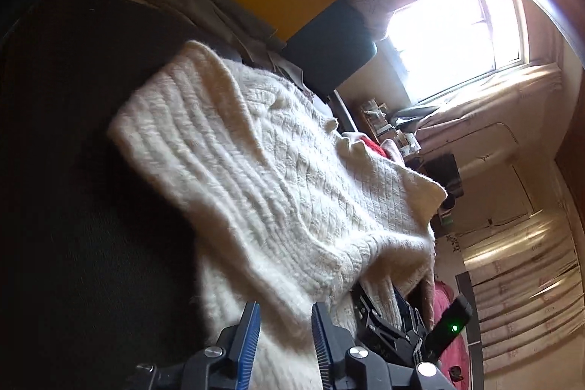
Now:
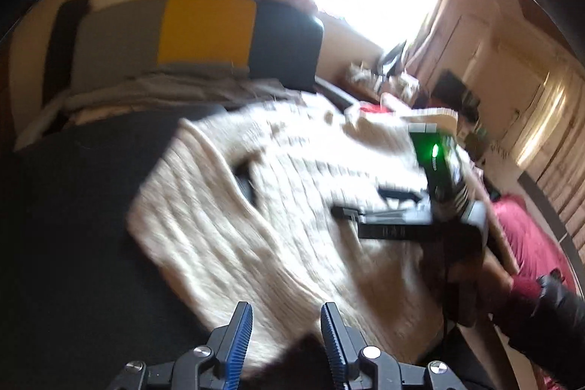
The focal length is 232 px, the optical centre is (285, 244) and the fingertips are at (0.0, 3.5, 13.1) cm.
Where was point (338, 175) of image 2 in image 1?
[312, 182]
